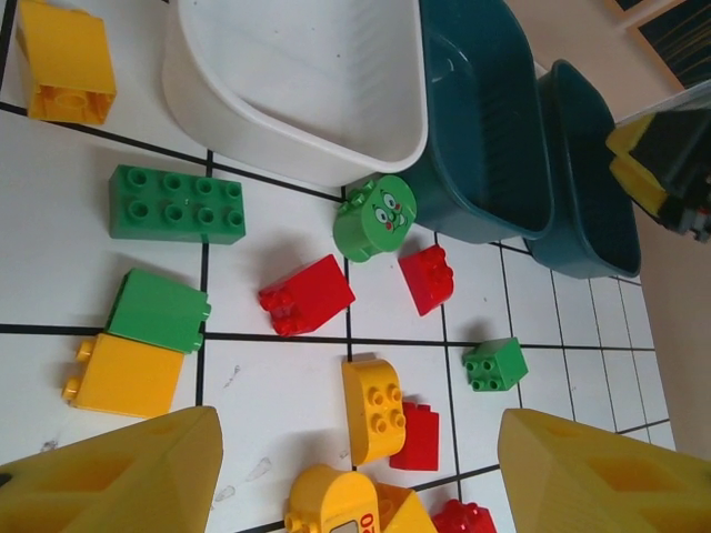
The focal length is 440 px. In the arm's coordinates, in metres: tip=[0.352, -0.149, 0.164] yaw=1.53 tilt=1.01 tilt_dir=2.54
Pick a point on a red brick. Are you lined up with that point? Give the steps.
Red brick: at (417, 436)
Going straight down, the gripper lands at: (144, 424)
Error right in the picture ≈ 0.168 m
Error up in the picture ≈ -0.007 m
Picture right, in the arm's axes = (cos(yaw), sin(yaw)) = (cos(1.53), sin(1.53)) = (0.041, 0.999)
Picture up, in the arm's axes = (-sin(yaw), cos(yaw)) = (-0.999, 0.041)
Move = error right · picture right + error up · picture up = 0.168 · (0.041, 0.999) + (-0.007) · (-0.999, 0.041) = (0.014, 0.168) m
New position = tip + move = (0.352, -0.149) + (0.014, 0.168) = (0.366, 0.019) m
Distance to move = √(0.014² + 0.168²) = 0.169 m
Lined up (within 0.02 m)? 0.169 ≥ 0.02, so no
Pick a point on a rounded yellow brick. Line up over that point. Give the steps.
Rounded yellow brick: at (372, 405)
Going straight down, the gripper lands at: (144, 424)
Error right in the picture ≈ 0.124 m
Error up in the picture ≈ 0.011 m
Picture right, in the arm's axes = (cos(yaw), sin(yaw)) = (cos(1.53), sin(1.53)) = (0.041, 0.999)
Picture up, in the arm's axes = (-sin(yaw), cos(yaw)) = (-0.999, 0.041)
Move = error right · picture right + error up · picture up = 0.124 · (0.041, 0.999) + 0.011 · (-0.999, 0.041) = (-0.006, 0.124) m
New position = tip + move = (0.352, -0.149) + (-0.006, 0.124) = (0.346, -0.025) m
Distance to move = √((-0.006)² + 0.124²) = 0.124 m
Lined up to begin with (within 0.02 m)? 0.124 ≥ 0.02, so no
